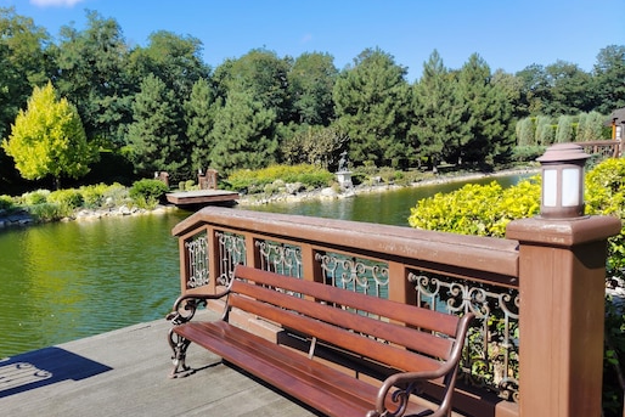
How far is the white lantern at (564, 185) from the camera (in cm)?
251.4
